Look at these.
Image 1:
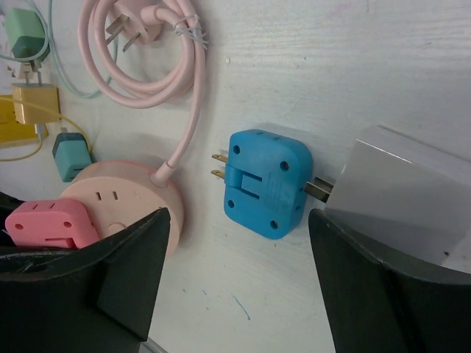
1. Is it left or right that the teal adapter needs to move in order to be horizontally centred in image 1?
right
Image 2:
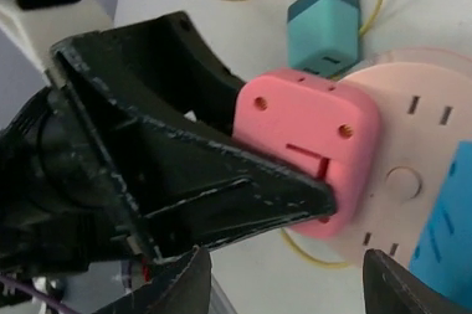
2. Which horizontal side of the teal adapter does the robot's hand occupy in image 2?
left
